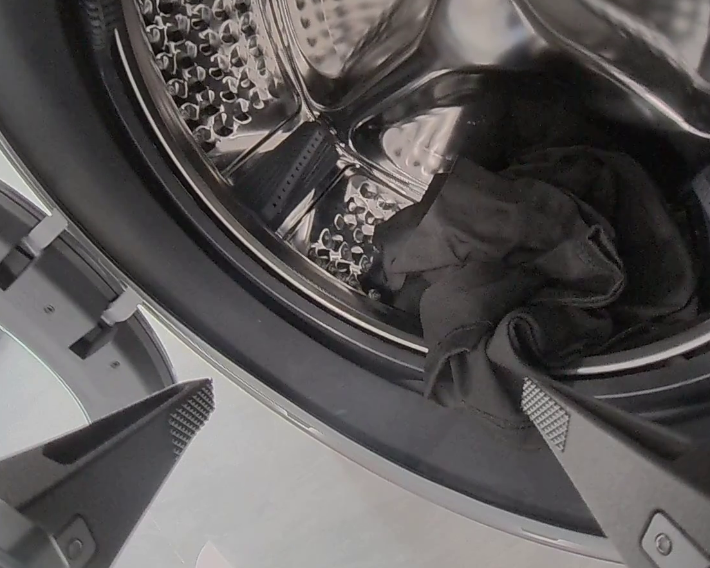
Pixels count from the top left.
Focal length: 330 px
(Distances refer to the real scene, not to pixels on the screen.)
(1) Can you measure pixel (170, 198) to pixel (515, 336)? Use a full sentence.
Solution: Measured in 3D, the distance from pixel (170, 198) to pixel (515, 336) is 208 millimeters.
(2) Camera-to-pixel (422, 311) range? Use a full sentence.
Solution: The distance between the lens and pixel (422, 311) is 221 millimeters.
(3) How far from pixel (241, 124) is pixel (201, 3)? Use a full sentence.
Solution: The distance from pixel (201, 3) to pixel (241, 124) is 134 millimeters.
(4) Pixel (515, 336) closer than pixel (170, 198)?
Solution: Yes.
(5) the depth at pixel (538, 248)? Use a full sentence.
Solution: Pixel (538, 248) sits 191 millimeters from the camera.
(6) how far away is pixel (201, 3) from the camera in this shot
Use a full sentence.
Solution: From the viewpoint of this photo, pixel (201, 3) is 228 millimeters away.
